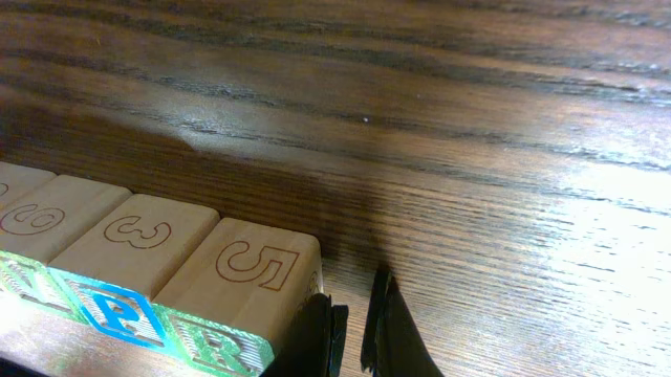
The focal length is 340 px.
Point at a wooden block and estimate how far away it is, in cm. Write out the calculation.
Position in the image: (47, 219)
Edges: (28, 301), (74, 178)
Apparent span = sqrt((74 - 28)**2 + (301 - 178)**2) = 131 px
Physical span ~ 3.8 cm
Distance from the camera = focal length * physical span / apparent span = 340 * 3.8 / 131 = 9.9 cm
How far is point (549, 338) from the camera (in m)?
0.087
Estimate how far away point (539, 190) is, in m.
0.064
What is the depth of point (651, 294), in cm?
7.1
